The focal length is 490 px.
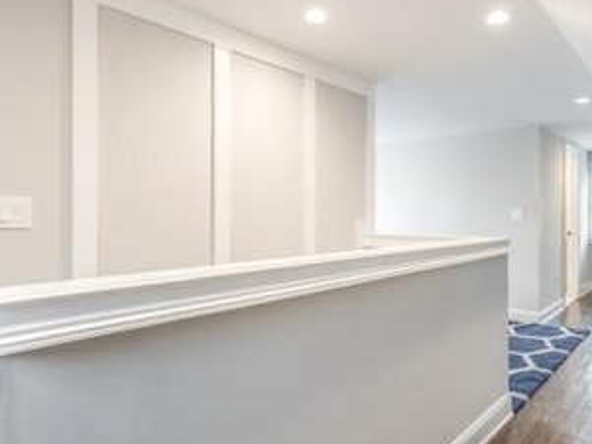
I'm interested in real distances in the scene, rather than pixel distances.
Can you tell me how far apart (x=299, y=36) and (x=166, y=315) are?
2.16m

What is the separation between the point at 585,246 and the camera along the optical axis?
6.96m

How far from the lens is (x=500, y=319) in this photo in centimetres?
278

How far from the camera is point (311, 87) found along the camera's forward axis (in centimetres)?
320

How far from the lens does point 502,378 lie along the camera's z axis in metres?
2.79

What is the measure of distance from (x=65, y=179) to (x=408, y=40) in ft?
6.35

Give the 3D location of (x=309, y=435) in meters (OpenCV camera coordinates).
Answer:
(0.05, 0.63, 1.46)

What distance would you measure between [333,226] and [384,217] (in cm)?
326

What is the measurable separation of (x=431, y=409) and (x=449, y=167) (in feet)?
14.0

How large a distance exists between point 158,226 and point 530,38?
225cm

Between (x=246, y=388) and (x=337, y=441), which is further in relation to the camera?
(x=337, y=441)

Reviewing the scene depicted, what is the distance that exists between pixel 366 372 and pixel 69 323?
3.52 feet

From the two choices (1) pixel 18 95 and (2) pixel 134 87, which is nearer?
(1) pixel 18 95

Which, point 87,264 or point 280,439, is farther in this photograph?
point 87,264

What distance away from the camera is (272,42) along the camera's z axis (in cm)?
289

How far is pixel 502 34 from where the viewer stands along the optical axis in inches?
103

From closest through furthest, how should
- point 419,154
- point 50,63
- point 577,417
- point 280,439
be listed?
point 280,439
point 50,63
point 577,417
point 419,154

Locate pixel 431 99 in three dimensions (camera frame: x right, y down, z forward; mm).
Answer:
(1186, -1062, 4124)

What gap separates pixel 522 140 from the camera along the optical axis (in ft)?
17.2

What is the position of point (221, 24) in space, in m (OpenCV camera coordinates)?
(-0.38, -1.05, 2.62)

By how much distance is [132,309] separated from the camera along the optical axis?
3.26 ft

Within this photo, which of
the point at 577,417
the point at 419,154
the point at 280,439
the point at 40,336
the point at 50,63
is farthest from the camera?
the point at 419,154

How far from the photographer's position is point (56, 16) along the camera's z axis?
6.64ft
